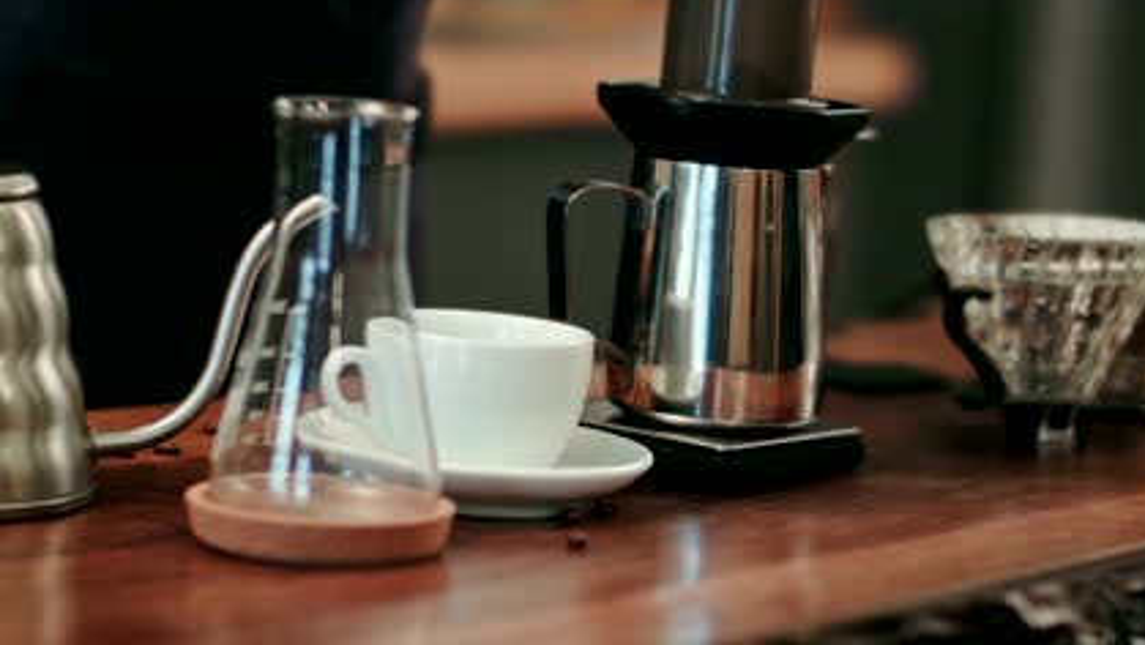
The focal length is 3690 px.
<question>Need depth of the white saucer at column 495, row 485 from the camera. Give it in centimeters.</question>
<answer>153.6 cm</answer>
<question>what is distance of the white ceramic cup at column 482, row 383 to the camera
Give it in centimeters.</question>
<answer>154.3 cm</answer>
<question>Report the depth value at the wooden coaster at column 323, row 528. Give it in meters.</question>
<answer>1.447 m</answer>
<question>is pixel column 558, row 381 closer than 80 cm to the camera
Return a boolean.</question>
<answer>false</answer>
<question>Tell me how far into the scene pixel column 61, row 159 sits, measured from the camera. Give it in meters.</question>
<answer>2.059 m</answer>
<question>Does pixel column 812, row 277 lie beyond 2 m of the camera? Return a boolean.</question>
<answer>false</answer>
